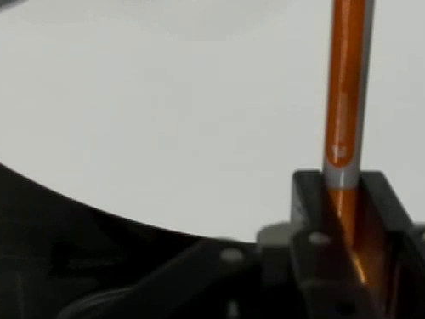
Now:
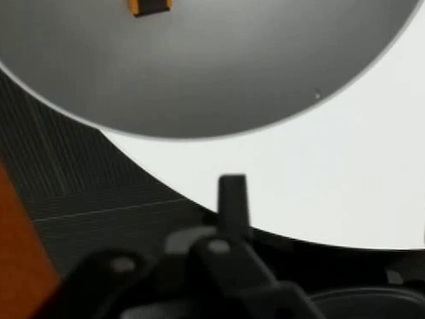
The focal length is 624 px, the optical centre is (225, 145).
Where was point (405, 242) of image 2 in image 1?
[175, 218]
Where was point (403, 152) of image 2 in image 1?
[169, 118]
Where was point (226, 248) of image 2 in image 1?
on the gripper
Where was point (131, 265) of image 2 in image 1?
on the gripper
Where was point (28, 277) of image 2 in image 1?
out of view
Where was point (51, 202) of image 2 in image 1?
out of view
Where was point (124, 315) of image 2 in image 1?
on the gripper
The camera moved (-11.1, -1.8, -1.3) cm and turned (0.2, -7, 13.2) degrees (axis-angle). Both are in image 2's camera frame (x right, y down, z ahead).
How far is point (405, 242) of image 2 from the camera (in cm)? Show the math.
Same point in image 1: (175, 218)
Lens distortion: small
With the camera's turn undone = (175, 218) rotated by (-0.2, 7, -13.2) degrees = (269, 221)
Disparity in x = 269 - 405 = -136 px
Pixels from centre = 269 - 225 = 44 px
Depth = (focal length · move right - pixels from centre · move ahead) / disparity = (624 · (-11.1) - 44 · (-1.3)) / (-136) = (-6926.4 - (-57.2)) / (-136) = -6869.2 / (-136) = 50.5 cm
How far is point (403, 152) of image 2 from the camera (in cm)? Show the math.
Same point in image 1: (169, 118)
Lens distortion: small
With the camera's turn undone = (169, 118) rotated by (-0.2, 7, -13.2) degrees = (240, 125)
Disparity in x = 240 - 403 = -163 px
Pixels from centre = 240 - 225 = 15 px
Depth = (focal length · move right - pixels from centre · move ahead) / disparity = (624 · (-11.1) - 15 · (-1.3)) / (-163) = (-6926.4 - (-19.5)) / (-163) = -6906.9 / (-163) = 42.4 cm
